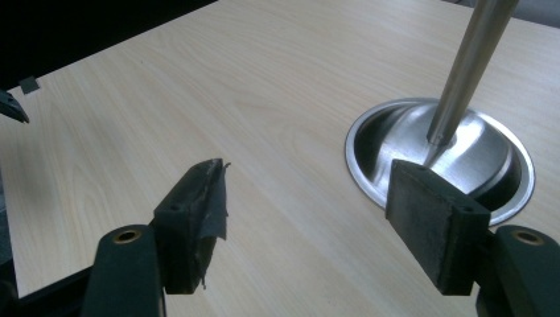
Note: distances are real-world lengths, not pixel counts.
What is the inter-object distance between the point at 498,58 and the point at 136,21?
63.4cm

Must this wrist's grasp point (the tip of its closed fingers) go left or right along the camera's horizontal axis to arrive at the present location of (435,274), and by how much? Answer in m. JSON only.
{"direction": "right", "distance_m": 0.032}

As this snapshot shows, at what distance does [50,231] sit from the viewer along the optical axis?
0.247m

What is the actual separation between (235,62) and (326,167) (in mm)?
212

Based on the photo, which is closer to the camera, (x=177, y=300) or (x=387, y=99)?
(x=177, y=300)

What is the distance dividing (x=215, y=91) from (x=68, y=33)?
441 mm

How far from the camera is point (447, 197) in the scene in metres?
0.071

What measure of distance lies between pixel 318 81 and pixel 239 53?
131 millimetres

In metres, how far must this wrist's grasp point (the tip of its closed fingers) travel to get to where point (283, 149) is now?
0.164

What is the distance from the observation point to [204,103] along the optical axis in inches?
13.20

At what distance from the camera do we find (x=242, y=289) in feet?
0.649

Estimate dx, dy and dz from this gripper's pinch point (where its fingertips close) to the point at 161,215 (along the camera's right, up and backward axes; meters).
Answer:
(-0.036, -0.007, 0.045)

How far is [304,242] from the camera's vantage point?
0.214 metres

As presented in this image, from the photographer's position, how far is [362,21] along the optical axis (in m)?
0.415

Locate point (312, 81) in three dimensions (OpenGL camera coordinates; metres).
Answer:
(0.039, 0.091, -0.338)

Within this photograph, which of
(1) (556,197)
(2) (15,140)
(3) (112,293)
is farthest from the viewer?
(2) (15,140)

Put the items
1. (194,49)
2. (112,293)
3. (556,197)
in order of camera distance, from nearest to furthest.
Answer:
(112,293) < (556,197) < (194,49)

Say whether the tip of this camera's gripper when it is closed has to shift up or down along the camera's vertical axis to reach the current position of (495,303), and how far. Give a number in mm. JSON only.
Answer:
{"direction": "down", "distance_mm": 25}

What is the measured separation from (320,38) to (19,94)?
0.426 metres

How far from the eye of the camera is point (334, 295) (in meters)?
0.189

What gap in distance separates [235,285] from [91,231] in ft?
0.453

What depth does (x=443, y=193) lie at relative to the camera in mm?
74

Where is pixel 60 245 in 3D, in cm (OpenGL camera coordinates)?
(-18.3, -7.2, -23.7)

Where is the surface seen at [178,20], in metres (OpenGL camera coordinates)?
(-0.172, 0.236, -0.489)

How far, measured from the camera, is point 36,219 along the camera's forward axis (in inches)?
10.12

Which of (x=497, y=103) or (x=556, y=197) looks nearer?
(x=556, y=197)

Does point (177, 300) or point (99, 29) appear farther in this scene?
point (99, 29)
